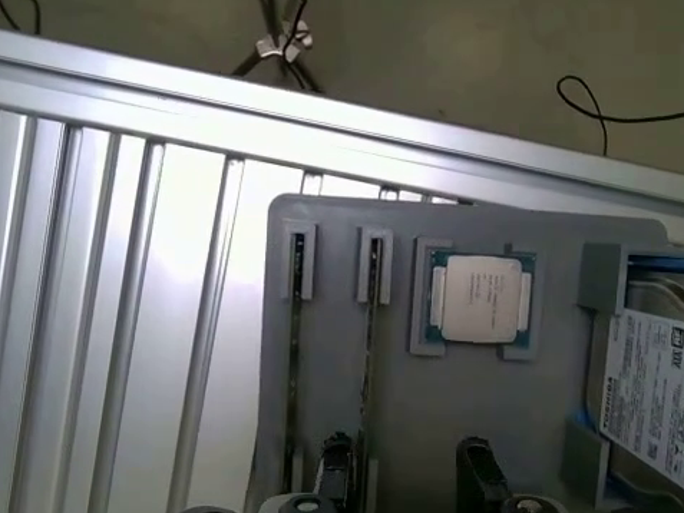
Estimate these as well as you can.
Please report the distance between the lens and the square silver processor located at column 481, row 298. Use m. That's 0.270 meters.
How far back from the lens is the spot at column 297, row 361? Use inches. Its depth is about 11.0 inches.
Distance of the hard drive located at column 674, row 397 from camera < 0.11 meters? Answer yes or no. no
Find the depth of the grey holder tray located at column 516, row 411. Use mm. The grey holder tray located at column 516, row 411 sits about 286 millimeters away.
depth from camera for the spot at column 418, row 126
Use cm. It's about 28.7 centimeters away.
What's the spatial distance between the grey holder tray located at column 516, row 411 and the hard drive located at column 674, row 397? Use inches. Best guess: 3.5 inches.
